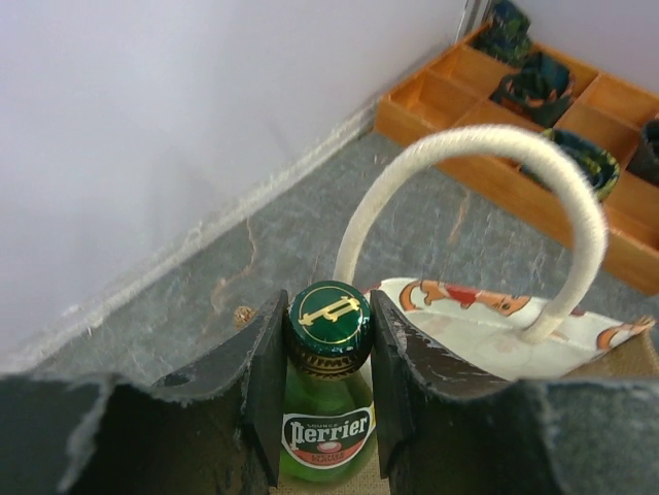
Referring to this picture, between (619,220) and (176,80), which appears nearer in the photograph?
(176,80)

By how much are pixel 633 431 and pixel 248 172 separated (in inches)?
15.05

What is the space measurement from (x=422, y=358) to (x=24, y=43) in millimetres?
243

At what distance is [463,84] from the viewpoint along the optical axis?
548mm

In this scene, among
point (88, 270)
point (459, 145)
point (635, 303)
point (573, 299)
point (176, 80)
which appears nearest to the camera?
point (459, 145)

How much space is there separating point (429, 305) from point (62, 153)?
9.33 inches

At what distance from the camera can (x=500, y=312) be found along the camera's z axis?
212mm

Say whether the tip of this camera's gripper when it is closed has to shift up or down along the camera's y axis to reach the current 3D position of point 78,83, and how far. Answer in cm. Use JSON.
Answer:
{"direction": "up", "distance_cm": 11.3}

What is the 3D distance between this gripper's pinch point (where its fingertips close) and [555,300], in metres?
0.119

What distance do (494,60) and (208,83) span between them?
1.283 ft

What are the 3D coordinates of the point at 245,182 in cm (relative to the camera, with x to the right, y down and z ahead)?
(-8.8, -6.3, 39.1)

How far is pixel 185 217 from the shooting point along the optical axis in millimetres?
356

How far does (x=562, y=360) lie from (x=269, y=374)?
213mm

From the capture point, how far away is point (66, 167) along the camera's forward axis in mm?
249

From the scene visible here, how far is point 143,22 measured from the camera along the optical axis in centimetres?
23.5

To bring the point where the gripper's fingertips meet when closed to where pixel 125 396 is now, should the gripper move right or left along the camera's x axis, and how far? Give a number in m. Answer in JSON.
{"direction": "left", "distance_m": 0.016}

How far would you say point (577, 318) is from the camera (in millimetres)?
204

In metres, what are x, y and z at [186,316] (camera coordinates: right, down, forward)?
(-0.130, 0.060, 0.349)

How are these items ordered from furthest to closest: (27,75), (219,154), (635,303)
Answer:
(635,303), (219,154), (27,75)

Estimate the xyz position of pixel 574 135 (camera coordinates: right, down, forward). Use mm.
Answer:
(253, -118, 423)

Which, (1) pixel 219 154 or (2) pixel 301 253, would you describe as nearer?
(1) pixel 219 154

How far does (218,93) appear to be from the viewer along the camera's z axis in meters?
0.307

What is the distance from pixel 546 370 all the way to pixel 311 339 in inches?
7.89

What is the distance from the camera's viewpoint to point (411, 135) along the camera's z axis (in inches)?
18.34

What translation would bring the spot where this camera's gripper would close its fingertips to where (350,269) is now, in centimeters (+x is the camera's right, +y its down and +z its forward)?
(0.9, -1.0, 2.1)

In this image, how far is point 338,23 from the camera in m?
0.366

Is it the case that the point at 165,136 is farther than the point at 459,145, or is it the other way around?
the point at 165,136
